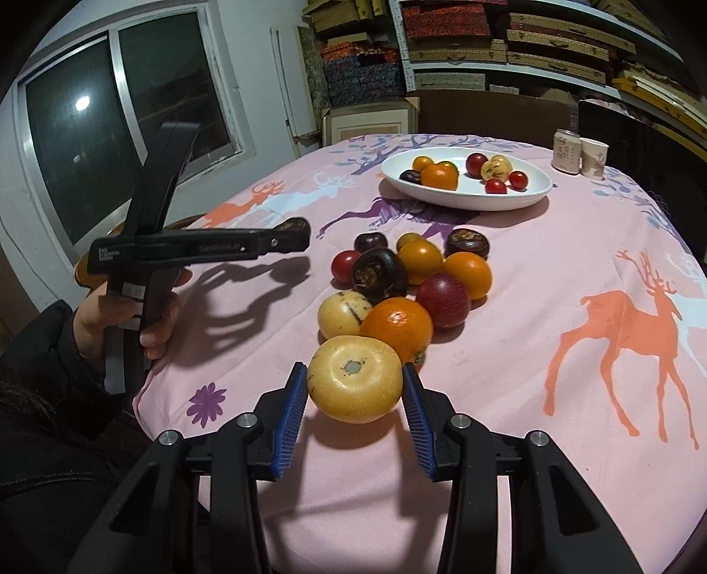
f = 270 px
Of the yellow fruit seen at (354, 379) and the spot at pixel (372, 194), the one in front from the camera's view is the yellow fruit seen at (354, 379).
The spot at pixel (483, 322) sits eighteen centimetres from the camera.
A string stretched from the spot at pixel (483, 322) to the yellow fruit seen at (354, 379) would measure twelve centimetres.
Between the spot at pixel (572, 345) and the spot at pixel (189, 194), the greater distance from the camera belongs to the spot at pixel (189, 194).
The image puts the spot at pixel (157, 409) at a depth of sixteen centimetres.
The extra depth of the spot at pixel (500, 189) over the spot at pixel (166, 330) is eleven centimetres.
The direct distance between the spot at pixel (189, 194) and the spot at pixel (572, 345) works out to one hundred forty-seven centimetres.
